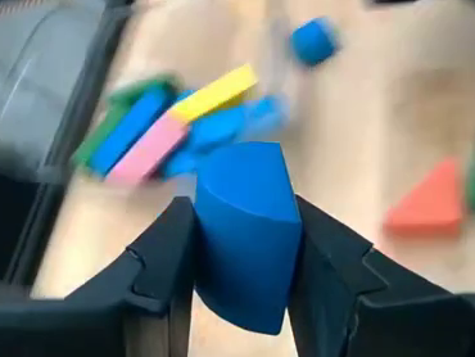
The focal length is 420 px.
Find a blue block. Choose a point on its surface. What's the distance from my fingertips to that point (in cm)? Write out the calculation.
Where the fingertips would meet: at (229, 224), depth ≈ 11.0 cm
Blue block: at (152, 105), depth ≈ 37.8 cm
Ahead = object depth - fingertip depth = 37.8 - 11.0 = 26.8 cm
Right of the fingertips ≈ -4.5 cm
Down from the fingertips ≈ -6.0 cm
Distance = √(ahead² + right² + down²) = √(26.8² + (-4.5)² + (-6.0)²) = 27.8 cm
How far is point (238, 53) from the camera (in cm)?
40.7
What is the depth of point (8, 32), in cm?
288.7
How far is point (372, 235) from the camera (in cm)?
26.9
